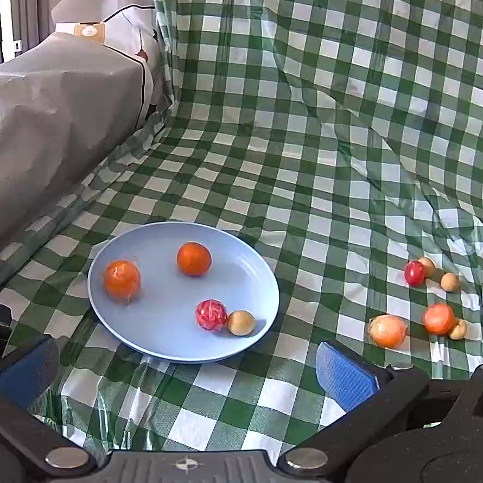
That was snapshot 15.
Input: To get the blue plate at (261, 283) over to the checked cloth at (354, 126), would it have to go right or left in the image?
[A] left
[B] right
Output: B
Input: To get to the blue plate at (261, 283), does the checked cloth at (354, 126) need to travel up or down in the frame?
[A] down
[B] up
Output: A
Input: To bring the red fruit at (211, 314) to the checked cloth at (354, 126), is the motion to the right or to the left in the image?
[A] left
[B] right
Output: B
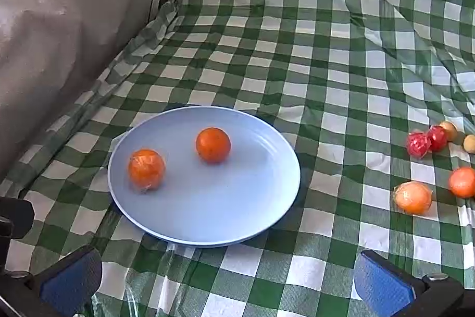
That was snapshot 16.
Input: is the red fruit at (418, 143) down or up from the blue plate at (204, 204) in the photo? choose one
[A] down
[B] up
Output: B
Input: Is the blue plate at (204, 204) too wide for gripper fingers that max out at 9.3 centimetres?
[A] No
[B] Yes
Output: B
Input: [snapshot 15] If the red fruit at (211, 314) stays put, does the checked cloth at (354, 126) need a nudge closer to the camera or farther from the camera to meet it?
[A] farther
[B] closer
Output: B
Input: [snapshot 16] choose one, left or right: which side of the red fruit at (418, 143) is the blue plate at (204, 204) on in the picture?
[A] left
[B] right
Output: A
